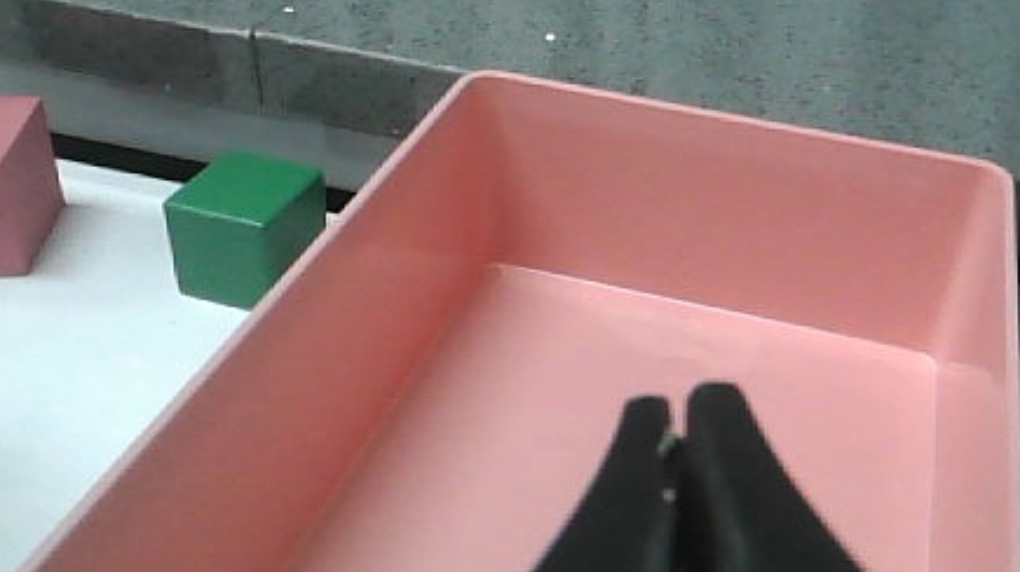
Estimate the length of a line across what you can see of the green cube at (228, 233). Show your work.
Actual size ≈ 7.3 cm
Edge pixels: (179, 283), (298, 164)
Size in the image = √((298 - 179)² + (283 - 164)²) = 168 px
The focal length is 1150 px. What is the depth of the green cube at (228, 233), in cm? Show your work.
Distance from the camera = focal length · actual size / size in the image = 1150 · 7.3 / 168 = 50.0 cm
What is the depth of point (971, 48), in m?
0.600
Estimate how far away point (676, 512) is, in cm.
8.9
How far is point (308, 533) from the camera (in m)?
0.408
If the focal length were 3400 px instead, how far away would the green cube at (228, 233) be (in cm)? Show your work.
Distance from the camera = focal length · actual size / size in the image = 3400 · 7.3 / 168 = 147.7 cm
